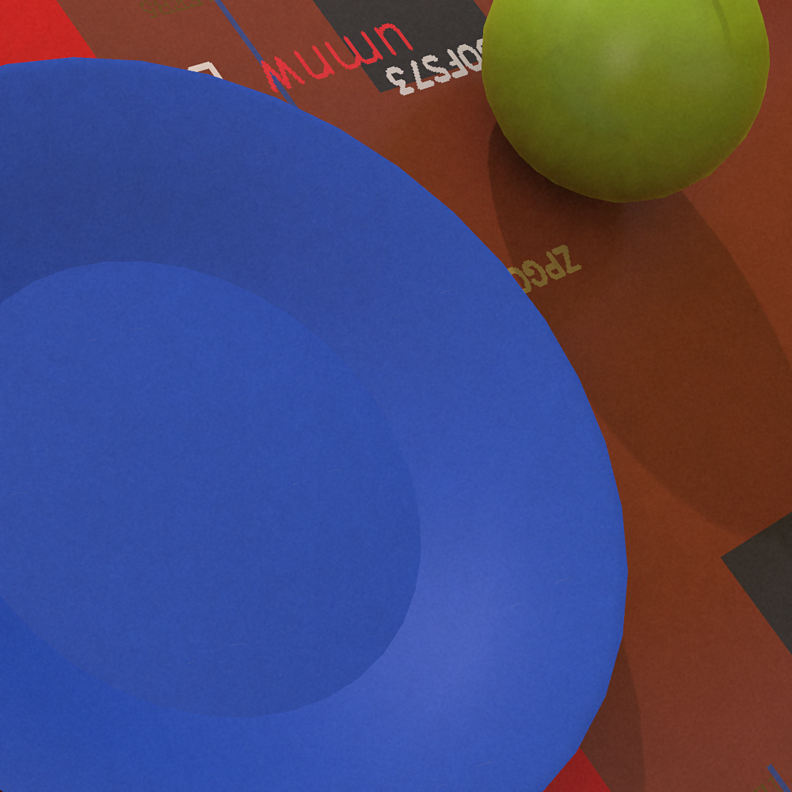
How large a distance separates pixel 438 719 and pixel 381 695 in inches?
0.50

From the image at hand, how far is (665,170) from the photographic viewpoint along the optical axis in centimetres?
52.2

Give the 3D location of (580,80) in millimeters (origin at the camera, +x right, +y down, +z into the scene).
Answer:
(45, -76, 508)

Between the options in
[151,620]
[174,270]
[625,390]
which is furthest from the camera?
[625,390]

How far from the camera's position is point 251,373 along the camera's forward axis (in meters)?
0.465

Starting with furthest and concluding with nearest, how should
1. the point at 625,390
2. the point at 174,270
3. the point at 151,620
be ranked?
the point at 625,390 > the point at 174,270 > the point at 151,620

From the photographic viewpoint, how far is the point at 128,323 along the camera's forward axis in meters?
0.456

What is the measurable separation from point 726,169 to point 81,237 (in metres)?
0.212

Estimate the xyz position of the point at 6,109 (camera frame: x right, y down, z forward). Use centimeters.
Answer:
(-8.3, -6.1, 44.9)

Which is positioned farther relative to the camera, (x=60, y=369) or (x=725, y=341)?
(x=725, y=341)

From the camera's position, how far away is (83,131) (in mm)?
462

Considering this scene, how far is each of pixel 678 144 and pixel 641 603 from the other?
0.371 feet

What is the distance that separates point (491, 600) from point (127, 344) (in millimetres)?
96

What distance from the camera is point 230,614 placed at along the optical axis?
0.429 metres

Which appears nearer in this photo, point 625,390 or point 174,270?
point 174,270

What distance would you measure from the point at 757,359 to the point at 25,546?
8.82 inches

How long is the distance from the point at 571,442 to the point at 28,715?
0.491 ft

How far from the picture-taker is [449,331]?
19.16 inches

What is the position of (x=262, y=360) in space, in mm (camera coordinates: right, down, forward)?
(-30, -8, 469)

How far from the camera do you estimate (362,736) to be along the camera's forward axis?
1.389 ft

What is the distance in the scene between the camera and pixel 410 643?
0.446 m

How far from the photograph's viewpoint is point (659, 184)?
52.7cm
